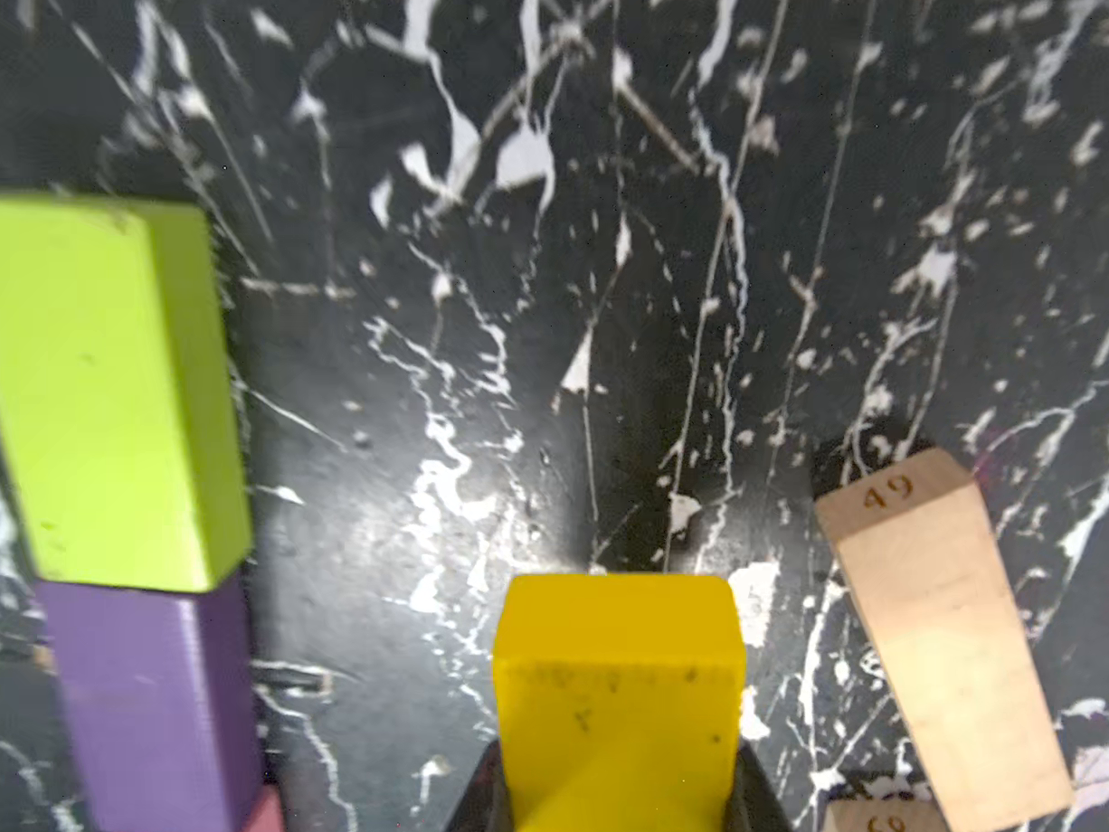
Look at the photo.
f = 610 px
Prompt: Let me know the depth of the lime green block at pixel (x=86, y=278). Answer in inches. Answer in a sentence.
Response: The camera is 3.5 inches from the lime green block at pixel (x=86, y=278).

Prompt: So how far is the lime green block at pixel (x=86, y=278) from the plain tan wooden block at pixel (x=905, y=524) in inches? Tell me briefly.
Response: About 5.2 inches.

Prompt: Depth to the yellow block at pixel (x=616, y=652), please. Answer in inches. Tell me briefly.
Response: About 2.8 inches from the camera.

